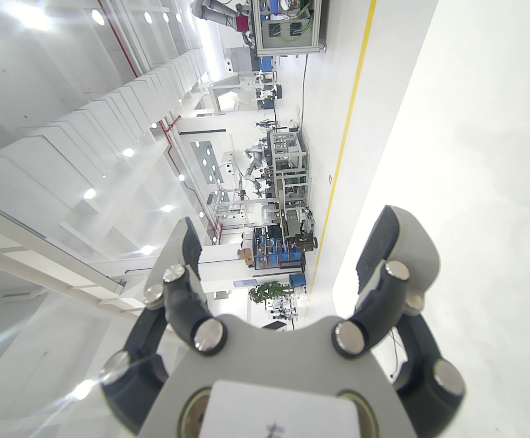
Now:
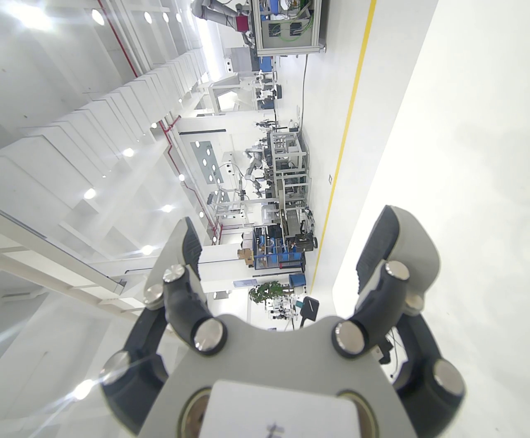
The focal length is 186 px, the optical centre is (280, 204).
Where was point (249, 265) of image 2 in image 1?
[249, 265]
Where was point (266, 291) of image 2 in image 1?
[265, 291]
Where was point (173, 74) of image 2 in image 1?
[173, 74]
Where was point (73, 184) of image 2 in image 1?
[73, 184]
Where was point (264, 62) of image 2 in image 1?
[264, 62]
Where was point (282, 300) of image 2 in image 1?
[282, 300]
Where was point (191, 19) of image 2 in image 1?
[191, 19]
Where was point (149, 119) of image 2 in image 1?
[149, 119]
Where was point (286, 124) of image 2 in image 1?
[286, 124]
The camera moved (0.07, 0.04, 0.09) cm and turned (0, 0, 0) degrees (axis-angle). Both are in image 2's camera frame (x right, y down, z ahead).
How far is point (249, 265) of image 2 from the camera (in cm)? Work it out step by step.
Match in image 1: (249, 265)
Lens distortion: small
With the camera's turn undone = (249, 265) rotated by (0, 0, 0) degrees = (249, 265)
Parallax in x = 249 − 249 = 0 px, too small to triangulate
Depth ≈ 573.3 cm
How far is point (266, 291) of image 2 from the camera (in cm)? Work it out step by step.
Match in image 1: (265, 291)
Lens distortion: small
With the camera's turn undone = (265, 291) rotated by (0, 0, 0) degrees = (265, 291)
Parallax in x = 265 − 266 = -1 px, too small to triangulate
Depth ≈ 574.2 cm
